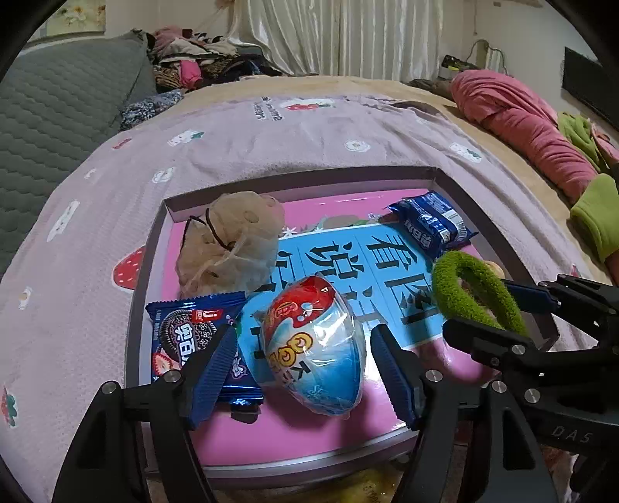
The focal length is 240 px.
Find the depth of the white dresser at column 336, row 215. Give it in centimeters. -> white dresser not found
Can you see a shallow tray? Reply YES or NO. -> YES
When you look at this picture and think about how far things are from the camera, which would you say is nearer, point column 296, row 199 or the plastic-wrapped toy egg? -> plastic-wrapped toy egg
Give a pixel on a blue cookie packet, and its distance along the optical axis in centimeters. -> column 190, row 336, 12.1 cm
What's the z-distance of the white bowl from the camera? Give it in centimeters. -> white bowl not visible
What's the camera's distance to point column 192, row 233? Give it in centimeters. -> 14.6
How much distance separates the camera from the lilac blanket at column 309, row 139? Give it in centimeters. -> 31.4
